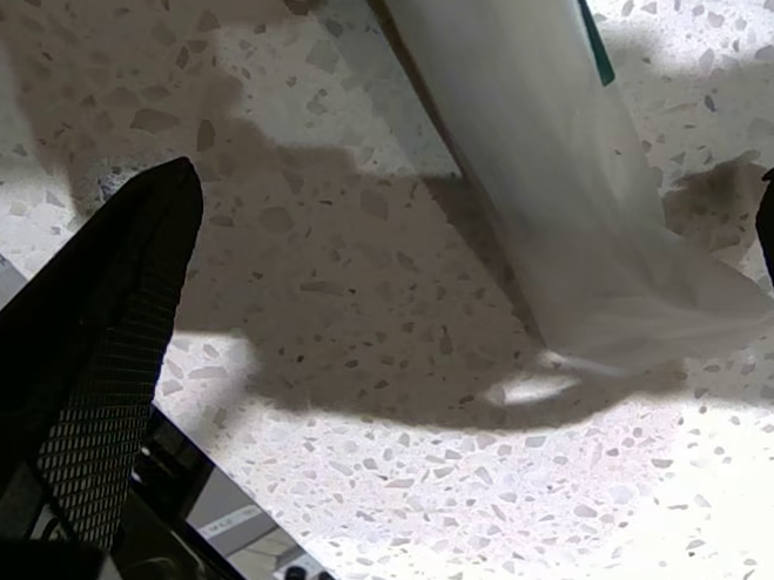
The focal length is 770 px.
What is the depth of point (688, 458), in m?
0.16
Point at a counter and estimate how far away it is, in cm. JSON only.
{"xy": [322, 505], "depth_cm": 17.3}
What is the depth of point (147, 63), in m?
0.13
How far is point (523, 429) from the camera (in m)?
0.16
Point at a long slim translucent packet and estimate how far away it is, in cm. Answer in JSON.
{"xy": [511, 105], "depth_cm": 11.9}
